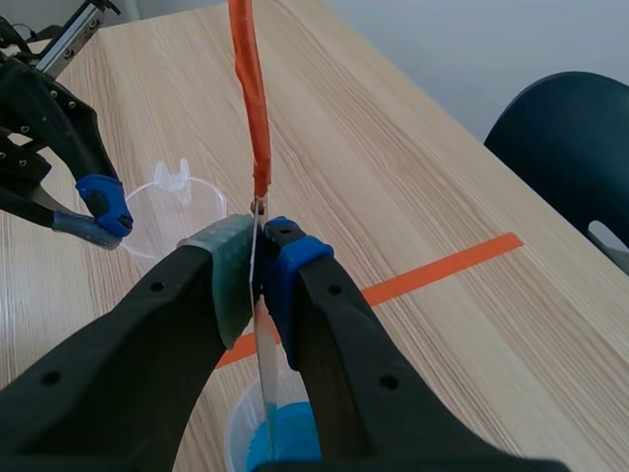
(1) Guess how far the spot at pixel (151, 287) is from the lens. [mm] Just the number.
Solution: 87
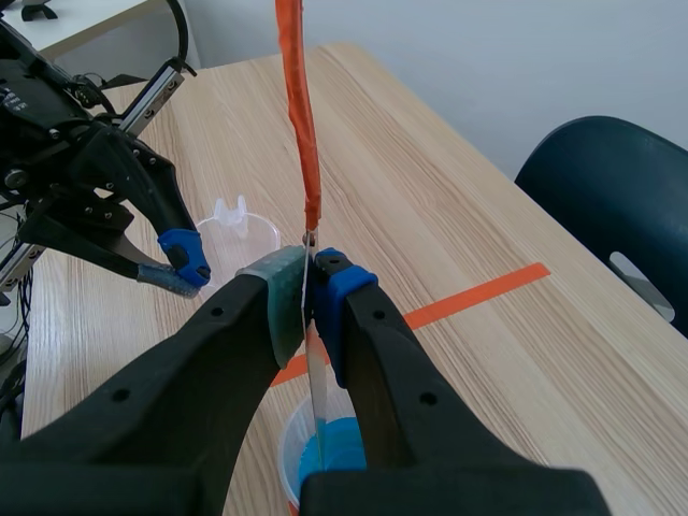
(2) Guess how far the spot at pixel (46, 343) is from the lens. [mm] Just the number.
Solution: 424
